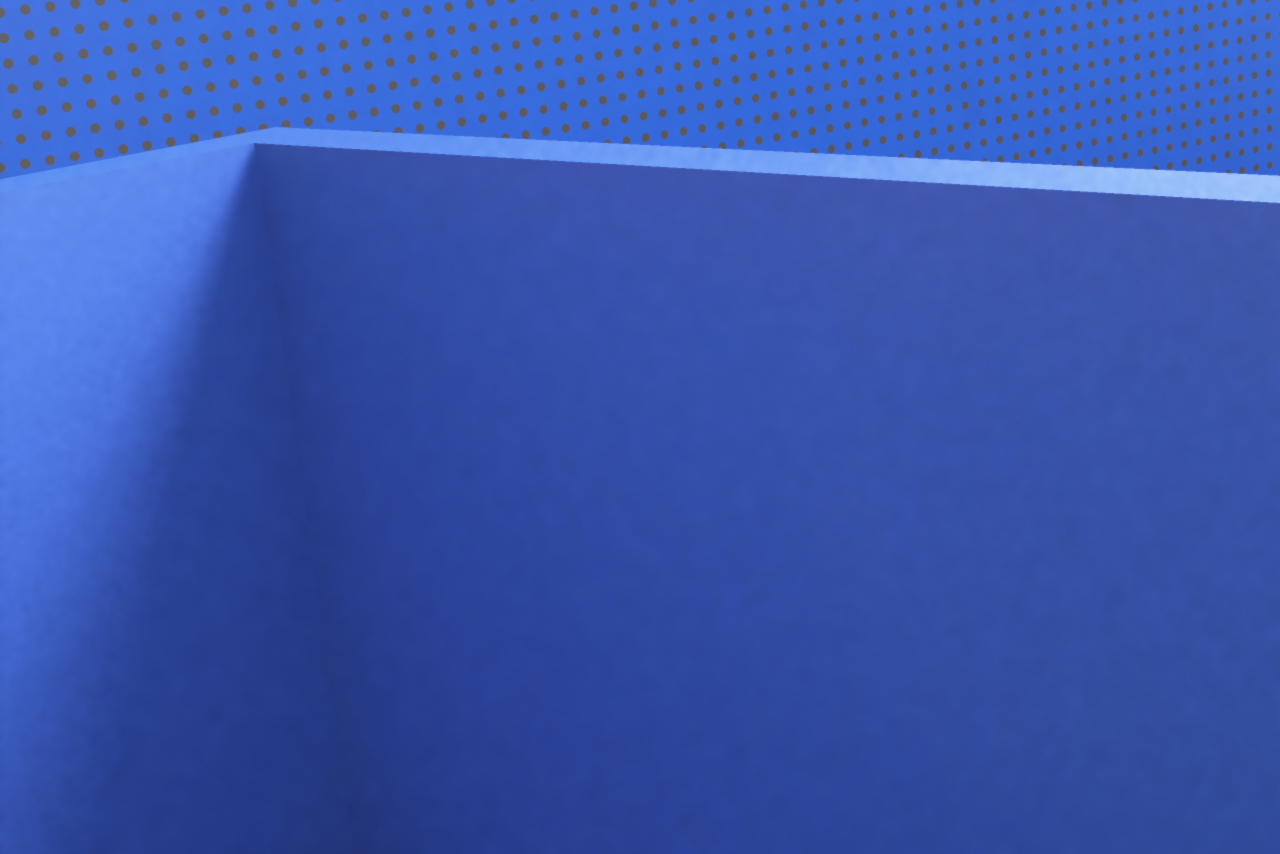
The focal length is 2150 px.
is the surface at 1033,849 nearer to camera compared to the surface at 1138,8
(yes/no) Yes.
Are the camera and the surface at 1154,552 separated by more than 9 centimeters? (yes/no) Yes.
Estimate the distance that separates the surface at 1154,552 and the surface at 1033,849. 3.8 centimeters.
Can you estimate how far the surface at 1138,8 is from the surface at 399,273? 433.1 centimeters.
